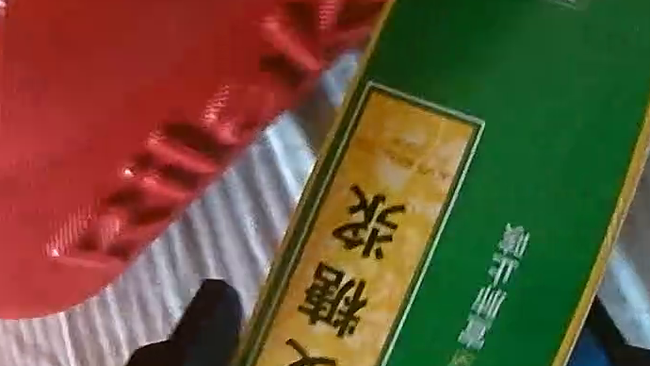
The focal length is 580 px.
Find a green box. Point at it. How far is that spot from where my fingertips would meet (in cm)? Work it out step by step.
Where the fingertips would meet: pixel (387, 286), depth ≈ 13.1 cm
Green box: pixel (429, 289), depth ≈ 8.5 cm
Ahead = object depth - fingertip depth = 8.5 - 13.1 = -4.6 cm
Right of the fingertips ≈ 0.6 cm
Down from the fingertips ≈ -1.2 cm
Straight-line distance = sqrt(ahead^2 + right^2 + down^2) = sqrt((-4.6)^2 + 0.6^2 + (-1.2)^2) = 4.8 cm
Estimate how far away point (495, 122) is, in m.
0.089
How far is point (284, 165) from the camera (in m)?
0.155
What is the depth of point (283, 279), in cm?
9.2
